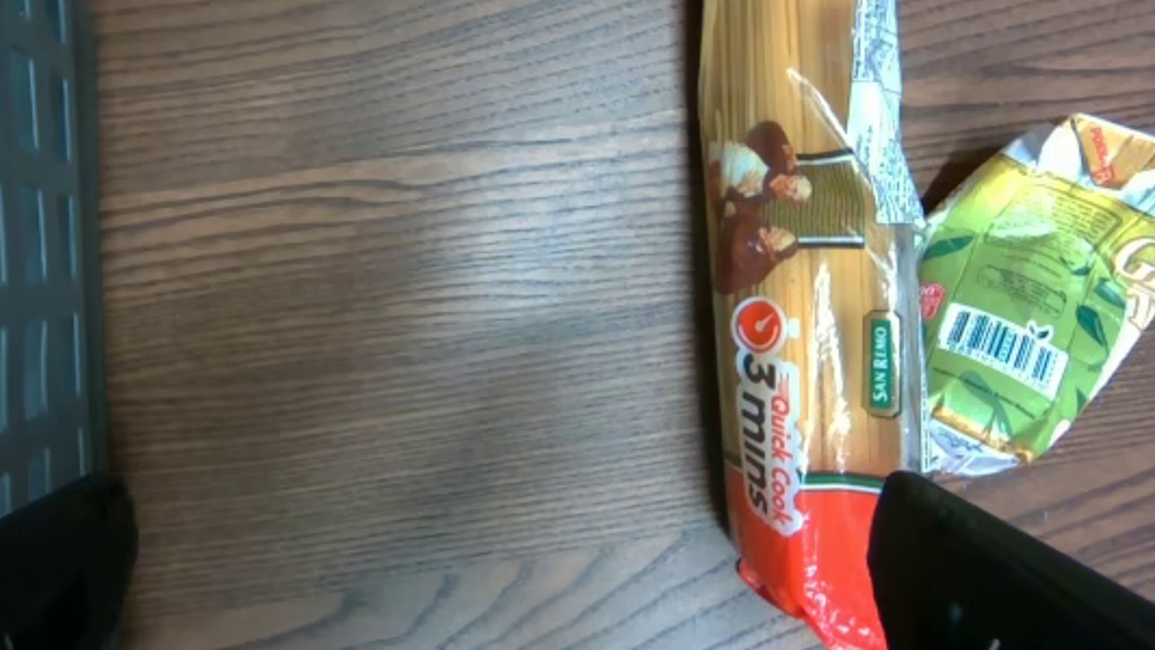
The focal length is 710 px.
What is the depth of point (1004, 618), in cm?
6.5
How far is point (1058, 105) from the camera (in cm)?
27.9
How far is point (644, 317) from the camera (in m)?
0.271
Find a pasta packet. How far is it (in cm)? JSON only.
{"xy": [813, 198], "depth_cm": 22.3}
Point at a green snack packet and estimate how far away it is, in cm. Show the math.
Pixel: (1047, 258)
Endpoints: (1050, 131), (1050, 445)
Apparent size = 445 - 131 = 314 px
Actual size ≈ 11.0 cm
Depth = focal length × actual size / apparent size = 710 × 11.0 / 314 = 24.9 cm
